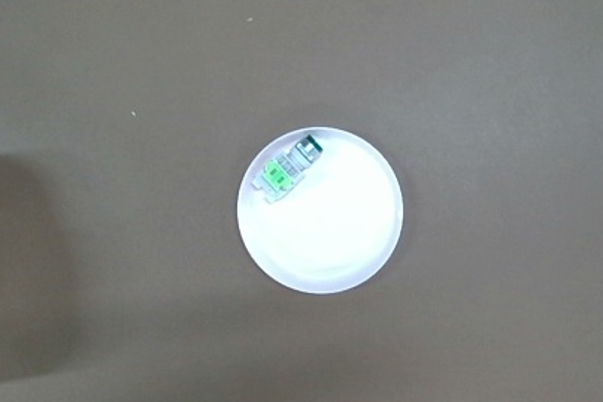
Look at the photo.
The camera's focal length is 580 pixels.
1. Determine the physical width of the pink plate. Answer in a sentence.
Side to side, the width of the pink plate is about 18.8 cm.
2. Distance of the pink plate from the lens? Answer in a sentence.
The camera's distance to the pink plate comes out to 66.2 cm.
